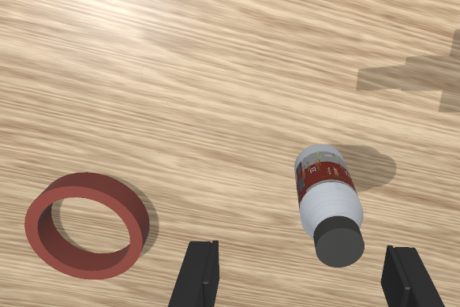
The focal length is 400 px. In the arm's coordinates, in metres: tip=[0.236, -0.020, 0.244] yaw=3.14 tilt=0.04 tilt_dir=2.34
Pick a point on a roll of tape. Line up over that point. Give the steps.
Roll of tape: pixel (76, 256)
Spot straight below the gripper: (281, 83)
Gap right in the picture ~ -0.181 m
Gap up in the picture ~ -0.163 m
Picture right, in the arm's axes = (cos(yaw), sin(yaw)) = (cos(3.14), sin(3.14)) = (-1.000, 0.002)
Picture up, in the arm's axes = (-sin(yaw), cos(yaw)) = (-0.002, -1.000)
Move = gap right * picture right + gap up * picture up = -0.181 * (-1.000, 0.002) + (-0.163) * (-0.002, -1.000) = (0.181, 0.163) m
New position = tip + move = (0.236, -0.020) + (0.181, 0.163) = (0.417, 0.143) m
Length of the move = sqrt(0.181**2 + 0.163**2) = 0.244 m
Already lined up (within 0.02 m)? 0.244 >= 0.02, so no
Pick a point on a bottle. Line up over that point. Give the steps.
Bottle: pixel (329, 205)
Spot straight below the gripper: (281, 83)
Gap right in the picture ~ 0.030 m
Gap up in the picture ~ -0.055 m
Picture right, in the arm's axes = (cos(yaw), sin(yaw)) = (cos(3.14), sin(3.14)) = (-1.000, 0.002)
Picture up, in the arm's axes = (-sin(yaw), cos(yaw)) = (-0.002, -1.000)
Move = gap right * picture right + gap up * picture up = 0.030 * (-1.000, 0.002) + (-0.055) * (-0.002, -1.000) = (-0.030, 0.055) m
New position = tip + move = (0.236, -0.020) + (-0.030, 0.055) = (0.206, 0.035) m
Length of the move = sqrt((-0.030)**2 + 0.055**2) = 0.063 m
Already lined up (within 0.02 m)? 0.063 >= 0.02, so no
